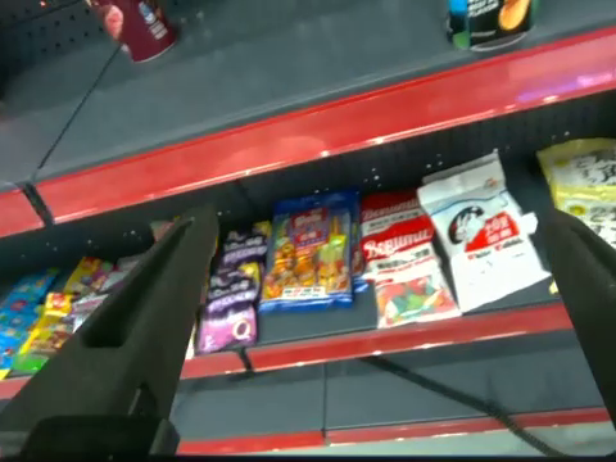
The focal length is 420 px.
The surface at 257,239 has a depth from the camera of 80.9 cm.
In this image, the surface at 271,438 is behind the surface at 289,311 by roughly 28.9 cm.
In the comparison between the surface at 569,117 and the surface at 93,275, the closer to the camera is the surface at 569,117.
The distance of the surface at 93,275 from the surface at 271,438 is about 53.9 cm.
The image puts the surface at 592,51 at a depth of 26.3 cm.
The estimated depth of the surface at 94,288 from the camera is 92.3 cm.
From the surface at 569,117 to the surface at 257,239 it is 57.5 cm.
